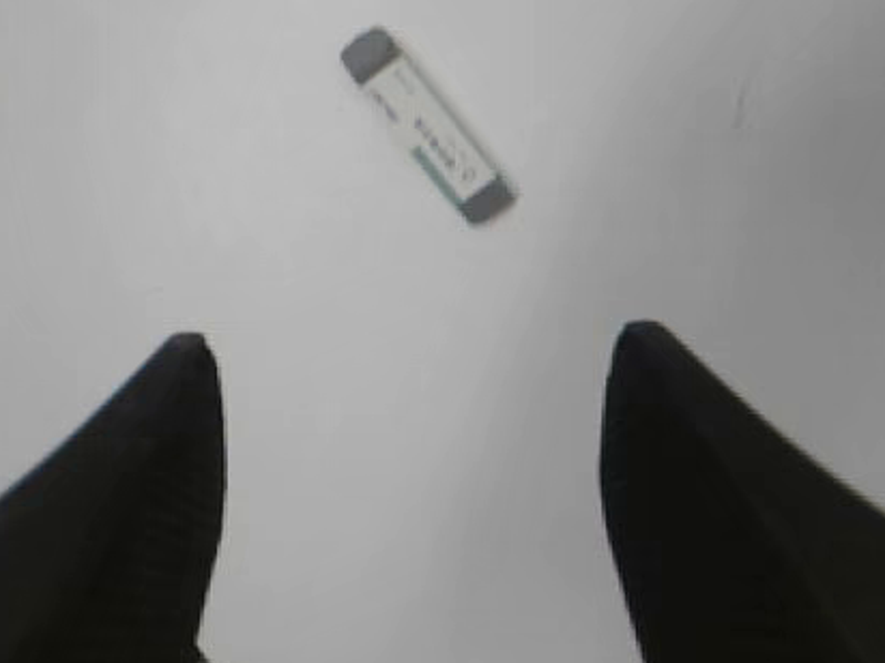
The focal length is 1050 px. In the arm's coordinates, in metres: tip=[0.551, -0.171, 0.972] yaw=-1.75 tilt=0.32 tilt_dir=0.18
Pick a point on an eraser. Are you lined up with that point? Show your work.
Eraser: at (424, 123)
Spot straight below the gripper: (476, 202)
Gap right in the picture ≈ -0.014 m
Gap up in the picture ≈ 0.023 m
Picture right, in the arm's axes = (cos(yaw), sin(yaw)) = (cos(-1.75), sin(-1.75)) = (-0.178, -0.984)
Picture up, in the arm's axes = (-sin(yaw), cos(yaw)) = (0.984, -0.178)
Move = gap right × picture right + gap up × picture up = -0.014 × (-0.178, -0.984) + 0.023 × (0.984, -0.178) = (0.025, 0.010) m
New position = tip + move = (0.551, -0.171) + (0.025, 0.010) = (0.576, -0.161) m
Length of the move = √(0.025² + 0.010²) = 0.027 m
Lined up (within 0.02 m)? 0.027 ≥ 0.02, so no
